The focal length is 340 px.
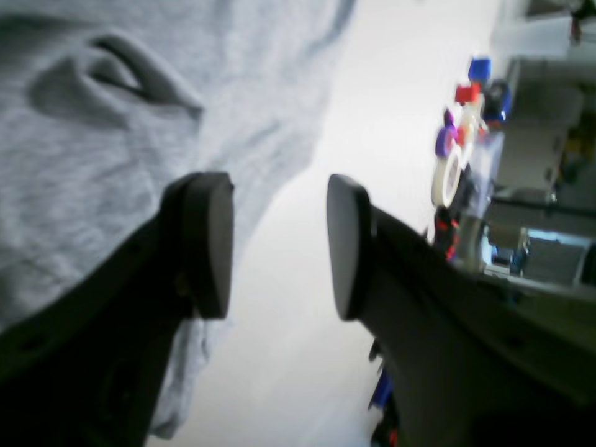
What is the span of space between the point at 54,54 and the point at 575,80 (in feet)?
14.189

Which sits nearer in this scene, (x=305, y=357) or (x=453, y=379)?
(x=453, y=379)

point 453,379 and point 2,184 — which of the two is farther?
point 2,184

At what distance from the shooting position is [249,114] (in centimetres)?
21.0

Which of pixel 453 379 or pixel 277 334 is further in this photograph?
pixel 277 334

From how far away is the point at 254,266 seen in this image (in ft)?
0.800

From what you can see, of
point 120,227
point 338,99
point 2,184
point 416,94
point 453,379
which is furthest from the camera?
point 416,94

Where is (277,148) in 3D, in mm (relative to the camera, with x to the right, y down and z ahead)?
(-14, -53, 238)

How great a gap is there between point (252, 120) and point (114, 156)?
0.302 ft

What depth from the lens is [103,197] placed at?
145 millimetres

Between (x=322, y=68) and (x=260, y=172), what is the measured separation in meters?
0.104

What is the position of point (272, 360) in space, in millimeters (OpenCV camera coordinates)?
(-22, 117, 290)

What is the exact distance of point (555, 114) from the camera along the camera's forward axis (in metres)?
3.370

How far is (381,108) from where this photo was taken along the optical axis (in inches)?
14.66

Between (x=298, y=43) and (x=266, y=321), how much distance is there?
207mm

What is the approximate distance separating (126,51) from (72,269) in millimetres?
96

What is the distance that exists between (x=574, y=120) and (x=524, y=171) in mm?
636

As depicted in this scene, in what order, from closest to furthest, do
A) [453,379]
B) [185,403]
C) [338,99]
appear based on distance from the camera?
[453,379]
[185,403]
[338,99]

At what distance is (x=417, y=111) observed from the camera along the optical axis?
0.472 meters

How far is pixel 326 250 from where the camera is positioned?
0.332 meters

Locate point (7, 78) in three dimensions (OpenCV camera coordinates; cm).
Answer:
(-10.0, -5.0, 11.0)

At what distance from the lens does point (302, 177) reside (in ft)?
0.891

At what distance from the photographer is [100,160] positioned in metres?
0.141
